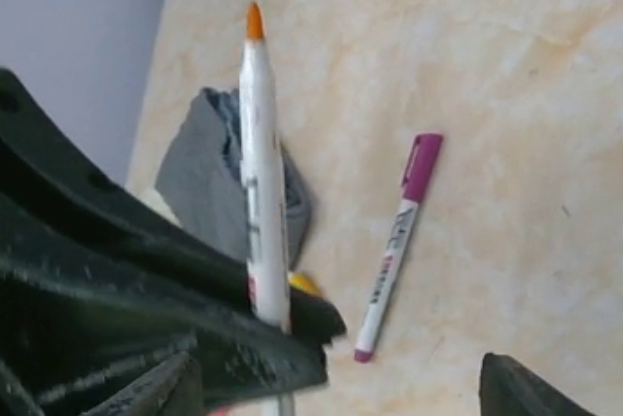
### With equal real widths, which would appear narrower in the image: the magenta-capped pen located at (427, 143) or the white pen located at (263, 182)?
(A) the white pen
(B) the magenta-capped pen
B

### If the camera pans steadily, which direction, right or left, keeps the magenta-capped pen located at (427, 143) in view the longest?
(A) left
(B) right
B

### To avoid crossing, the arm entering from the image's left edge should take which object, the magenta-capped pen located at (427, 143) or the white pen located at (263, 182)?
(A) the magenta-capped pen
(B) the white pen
B

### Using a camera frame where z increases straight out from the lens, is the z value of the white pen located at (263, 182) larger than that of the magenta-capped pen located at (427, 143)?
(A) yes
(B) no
B

